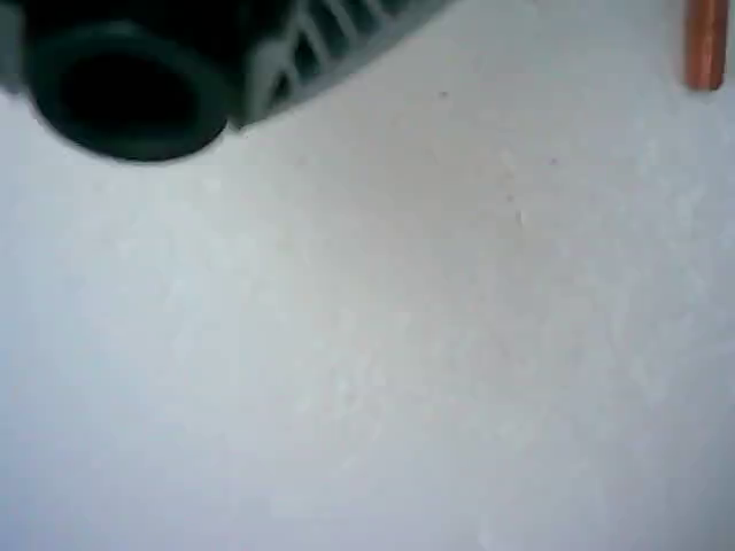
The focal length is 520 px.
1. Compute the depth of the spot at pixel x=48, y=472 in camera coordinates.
0.26 m
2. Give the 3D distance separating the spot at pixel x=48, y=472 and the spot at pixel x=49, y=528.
0.03 m
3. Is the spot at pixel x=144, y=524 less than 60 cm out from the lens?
Yes
